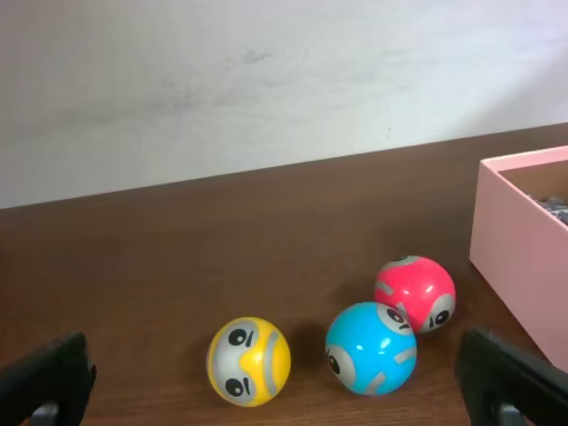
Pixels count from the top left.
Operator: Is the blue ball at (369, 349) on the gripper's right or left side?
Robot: right
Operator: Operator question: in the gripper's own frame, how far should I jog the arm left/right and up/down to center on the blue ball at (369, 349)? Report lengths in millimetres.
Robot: right 56 mm; down 104 mm
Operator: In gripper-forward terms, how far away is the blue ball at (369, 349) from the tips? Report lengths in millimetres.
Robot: 102 mm
